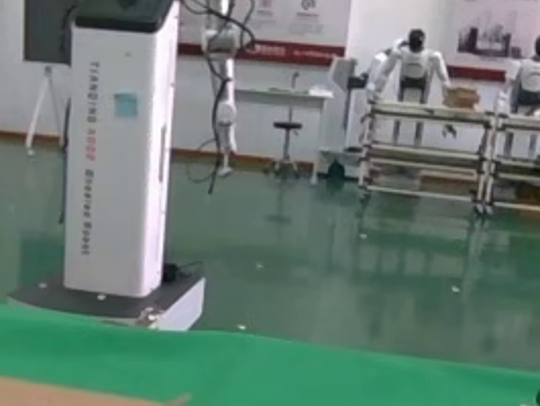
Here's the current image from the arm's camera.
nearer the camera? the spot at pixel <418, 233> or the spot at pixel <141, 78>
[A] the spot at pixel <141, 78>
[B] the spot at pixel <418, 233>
[A]
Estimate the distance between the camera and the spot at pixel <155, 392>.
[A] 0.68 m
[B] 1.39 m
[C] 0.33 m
[A]
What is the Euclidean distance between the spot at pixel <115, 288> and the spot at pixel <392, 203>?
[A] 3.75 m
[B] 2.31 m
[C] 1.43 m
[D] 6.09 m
[A]
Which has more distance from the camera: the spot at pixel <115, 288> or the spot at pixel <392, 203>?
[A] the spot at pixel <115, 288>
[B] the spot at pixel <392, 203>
[B]
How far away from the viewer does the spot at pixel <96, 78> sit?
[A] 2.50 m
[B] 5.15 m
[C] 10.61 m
[A]
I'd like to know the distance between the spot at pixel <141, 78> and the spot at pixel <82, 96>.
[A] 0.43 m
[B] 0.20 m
[B]
